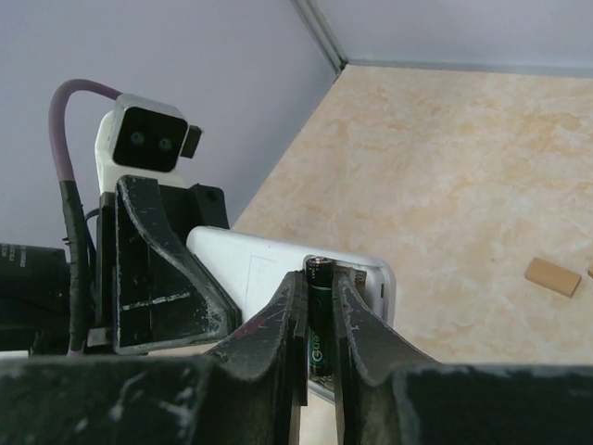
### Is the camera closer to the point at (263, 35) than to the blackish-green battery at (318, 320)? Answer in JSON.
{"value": false}

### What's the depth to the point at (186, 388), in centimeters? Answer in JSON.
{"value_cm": 3.3}

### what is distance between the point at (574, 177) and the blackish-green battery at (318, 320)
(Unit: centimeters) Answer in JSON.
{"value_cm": 48.4}

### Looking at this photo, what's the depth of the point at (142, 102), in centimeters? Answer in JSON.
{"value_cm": 25.8}

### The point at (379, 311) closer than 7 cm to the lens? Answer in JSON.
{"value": false}

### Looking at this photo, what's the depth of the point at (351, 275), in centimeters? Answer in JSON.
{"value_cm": 13.7}

